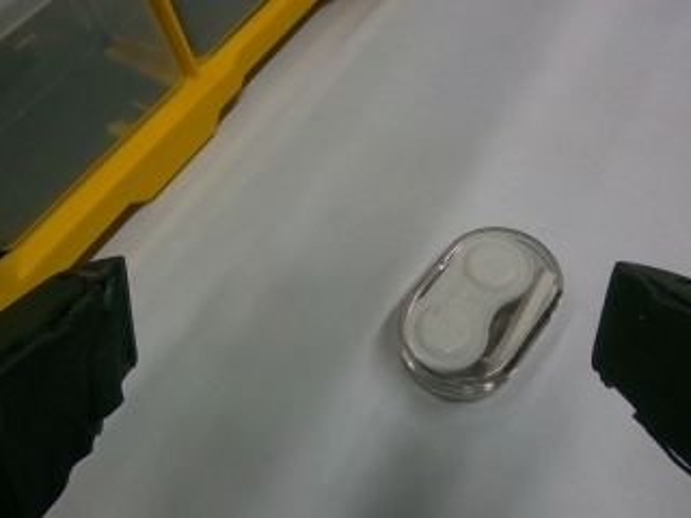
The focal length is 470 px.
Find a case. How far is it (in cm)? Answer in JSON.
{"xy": [482, 314], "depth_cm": 15.5}
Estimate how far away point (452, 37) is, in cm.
25.2
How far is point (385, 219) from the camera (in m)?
0.200
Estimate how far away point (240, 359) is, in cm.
17.8
